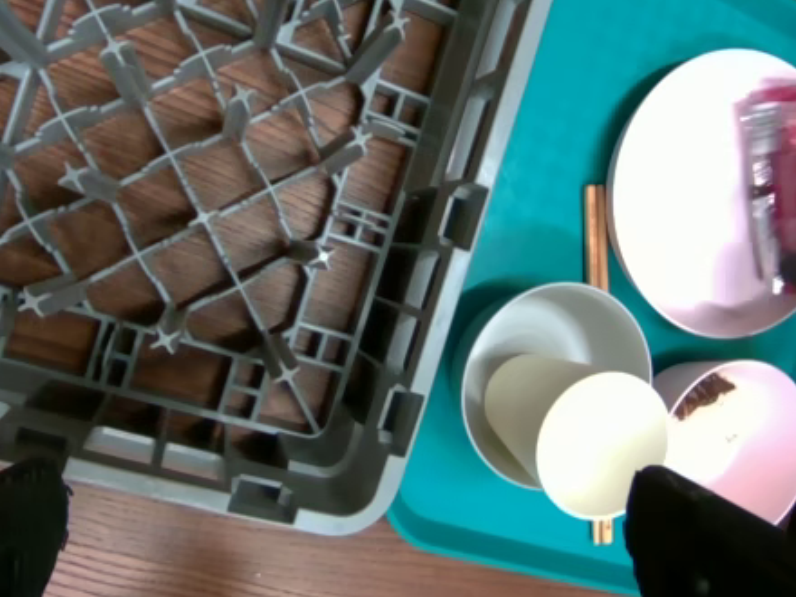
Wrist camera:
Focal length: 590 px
- How far away from the fingertips is the white cup seen at (574, 415)?
1) 142mm
2) 567mm
3) 358mm
4) 225mm
- 4
- Camera view: the round white plate seen at (679, 208) left or right of the gripper?
1) left
2) right
- 2
- How far in front of the end effector tip, along its axis, is the round white plate seen at (679, 208)?
1) 888mm
2) 514mm
3) 298mm
- 3
